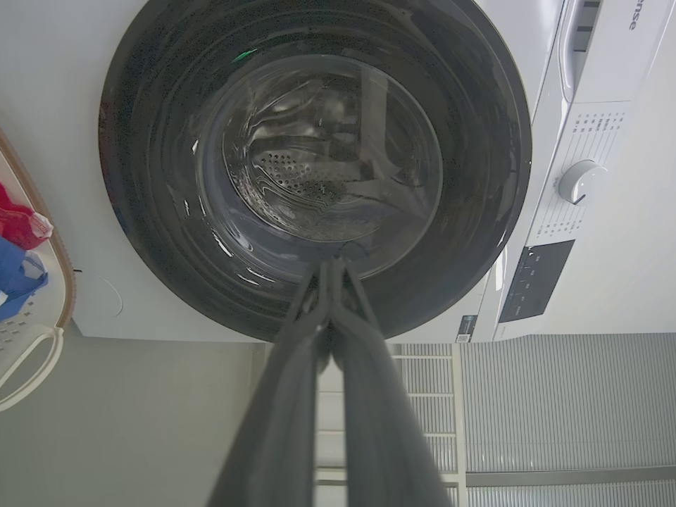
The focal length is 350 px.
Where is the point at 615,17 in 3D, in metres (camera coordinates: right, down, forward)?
(0.292, -0.248, 0.335)

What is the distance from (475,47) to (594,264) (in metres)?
0.43

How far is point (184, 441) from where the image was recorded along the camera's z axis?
3.551 feet

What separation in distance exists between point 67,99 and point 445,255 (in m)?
0.50

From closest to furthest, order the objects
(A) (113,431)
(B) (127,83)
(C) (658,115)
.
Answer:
(B) (127,83) → (C) (658,115) → (A) (113,431)

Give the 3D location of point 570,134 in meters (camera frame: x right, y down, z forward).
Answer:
(0.284, -0.145, 0.406)

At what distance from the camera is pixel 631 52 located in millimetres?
357

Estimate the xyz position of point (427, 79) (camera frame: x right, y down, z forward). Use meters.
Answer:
(0.094, -0.184, 0.357)

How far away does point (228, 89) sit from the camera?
0.39 metres

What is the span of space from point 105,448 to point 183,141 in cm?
71.0

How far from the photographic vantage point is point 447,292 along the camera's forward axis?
476mm

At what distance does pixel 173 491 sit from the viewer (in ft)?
3.34

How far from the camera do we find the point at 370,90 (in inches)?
15.63

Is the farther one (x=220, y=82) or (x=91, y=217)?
(x=91, y=217)

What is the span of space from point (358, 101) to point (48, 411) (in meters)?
0.72

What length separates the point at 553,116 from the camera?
0.39 metres

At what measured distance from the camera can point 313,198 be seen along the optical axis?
19.96 inches

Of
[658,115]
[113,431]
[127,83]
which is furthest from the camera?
[113,431]

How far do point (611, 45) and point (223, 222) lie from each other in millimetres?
513

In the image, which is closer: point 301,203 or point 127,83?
point 127,83

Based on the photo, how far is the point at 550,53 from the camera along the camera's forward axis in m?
0.35

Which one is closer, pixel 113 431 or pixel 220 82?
pixel 220 82

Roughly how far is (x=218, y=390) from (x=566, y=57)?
1447 millimetres
